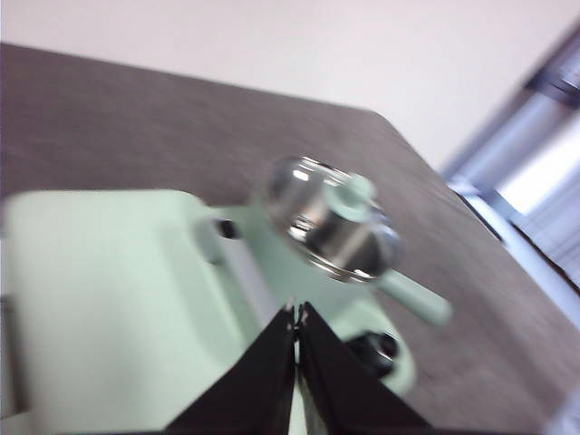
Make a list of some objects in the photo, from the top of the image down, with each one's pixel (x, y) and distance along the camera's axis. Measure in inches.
- silver metal pot: [332, 217], 15.0 in
- light green plastic tray: [124, 322], 11.3 in
- black plastic knob: [376, 352], 16.2 in

